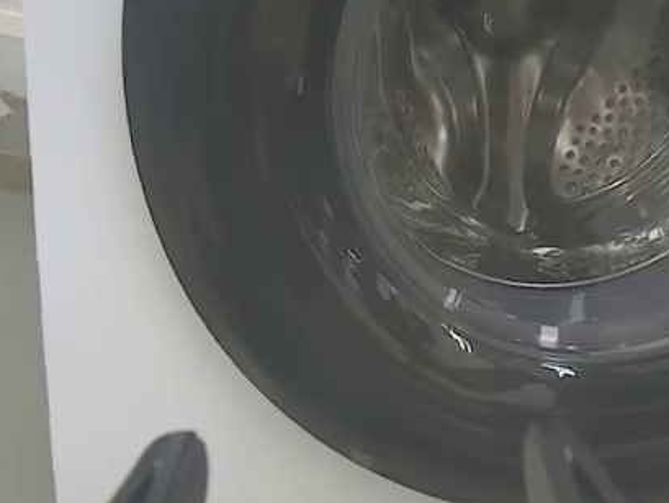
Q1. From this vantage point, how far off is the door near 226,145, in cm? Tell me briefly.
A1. Close to 38.3 centimetres.

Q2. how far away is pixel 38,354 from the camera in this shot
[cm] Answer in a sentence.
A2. Pixel 38,354 sits about 87.0 centimetres away.

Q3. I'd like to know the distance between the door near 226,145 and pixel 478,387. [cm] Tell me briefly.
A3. Best guess: 19.2 centimetres.

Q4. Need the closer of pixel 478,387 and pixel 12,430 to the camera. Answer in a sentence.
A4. Pixel 478,387 is closer to the camera.

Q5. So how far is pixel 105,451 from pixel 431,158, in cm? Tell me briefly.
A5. Approximately 26.9 centimetres.

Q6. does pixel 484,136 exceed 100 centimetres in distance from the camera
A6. no

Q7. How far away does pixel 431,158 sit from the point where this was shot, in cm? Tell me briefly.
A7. 48.4 centimetres.

